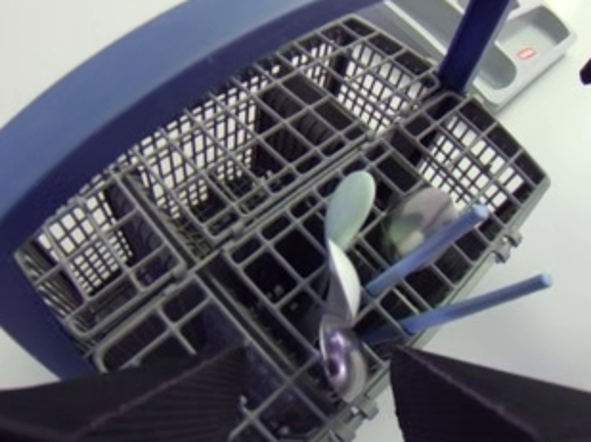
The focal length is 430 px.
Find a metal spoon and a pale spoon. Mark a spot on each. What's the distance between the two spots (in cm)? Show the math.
Metal spoon: pixel (419, 219), depth ≈ 14.8 cm
Pale spoon: pixel (349, 234), depth ≈ 13.9 cm
Gap across the image ≈ 2.6 cm
Depth gap = 14.8 - 13.9 = 0.9 cm
Distance = √(gap across the image² + depth gap²) = √(2.6² + 0.9²) = 2.8 cm
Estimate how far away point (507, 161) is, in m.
0.199
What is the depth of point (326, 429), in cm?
12.9
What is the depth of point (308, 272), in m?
0.157
